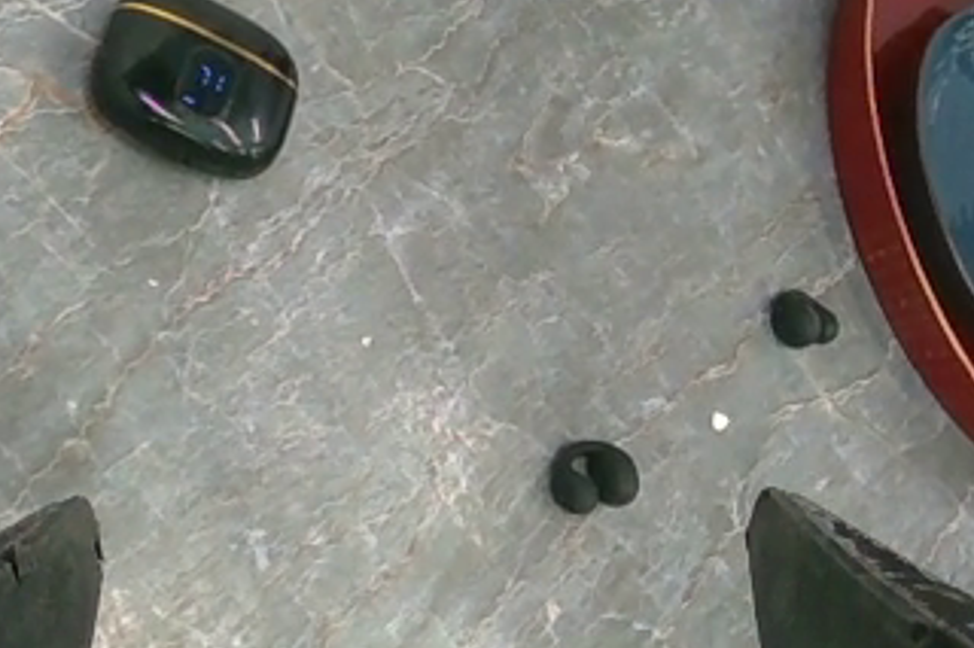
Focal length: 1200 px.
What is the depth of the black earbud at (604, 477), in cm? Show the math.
Physical size ≈ 2.7 cm
Edges: (549, 477), (637, 477)
Size in the image = 637 - 549 = 88 px
Distance = focal length * physical size / size in the image = 1200 * 2.7 / 88 = 36.8 cm
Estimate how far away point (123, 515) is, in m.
0.29
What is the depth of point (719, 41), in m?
0.45
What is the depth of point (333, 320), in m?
0.33
